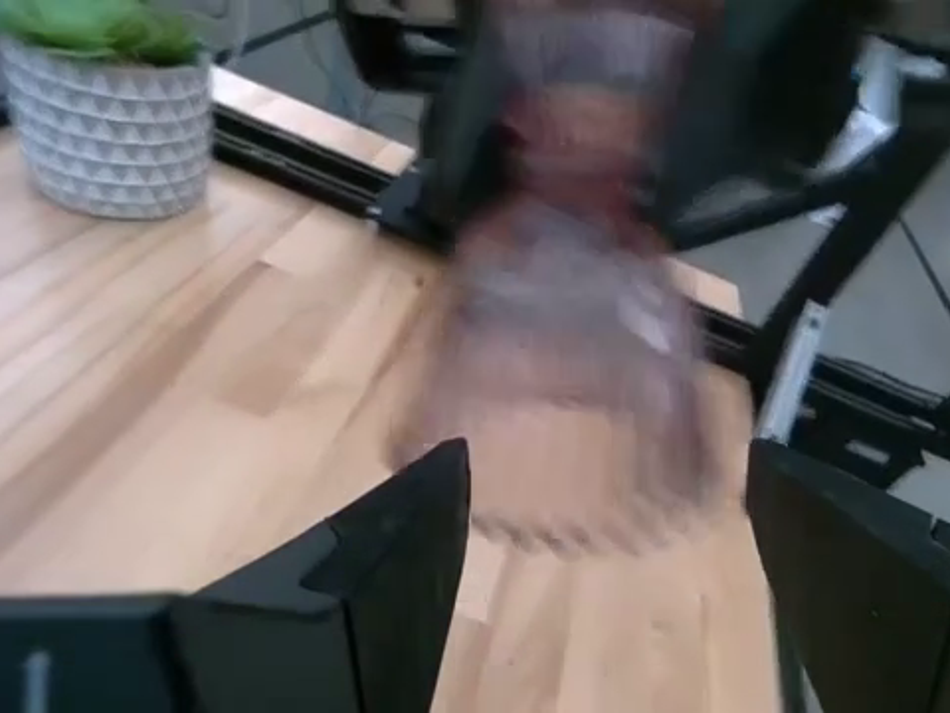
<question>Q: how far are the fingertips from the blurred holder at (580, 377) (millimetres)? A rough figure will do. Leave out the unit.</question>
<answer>18</answer>
